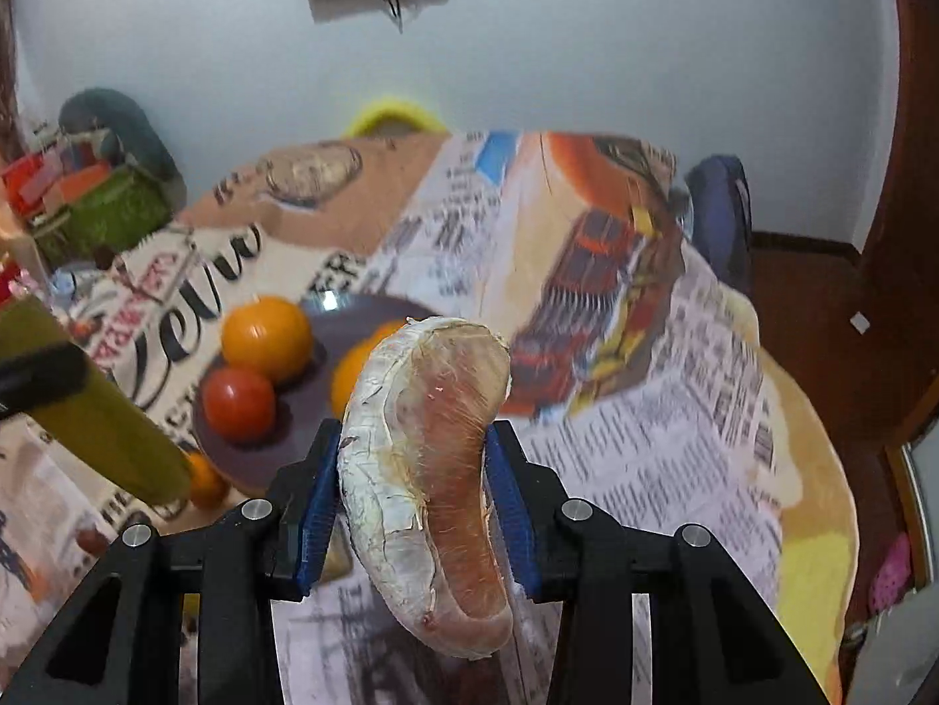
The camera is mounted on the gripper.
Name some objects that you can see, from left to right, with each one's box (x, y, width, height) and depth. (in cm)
1. green bag: [33, 165, 139, 104]; 124.5 cm
2. orange fruit: [186, 453, 44, 57]; 21.7 cm
3. dark gray plate: [193, 292, 242, 203]; 32.7 cm
4. red tomato: [203, 367, 73, 77]; 22.6 cm
5. orange fruit: [221, 297, 92, 88]; 26.2 cm
6. orange fruit: [330, 319, 76, 100]; 23.1 cm

